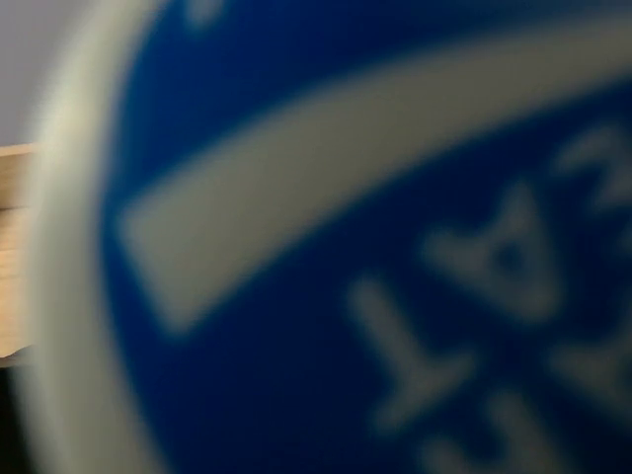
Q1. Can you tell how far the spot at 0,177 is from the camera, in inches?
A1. approximately 12.2 inches

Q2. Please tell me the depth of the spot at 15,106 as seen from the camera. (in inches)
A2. approximately 17.9 inches

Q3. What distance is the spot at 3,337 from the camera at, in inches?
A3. approximately 9.8 inches

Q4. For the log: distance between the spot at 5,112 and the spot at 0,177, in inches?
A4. approximately 8.7 inches

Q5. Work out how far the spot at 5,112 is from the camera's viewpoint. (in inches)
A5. approximately 18.2 inches

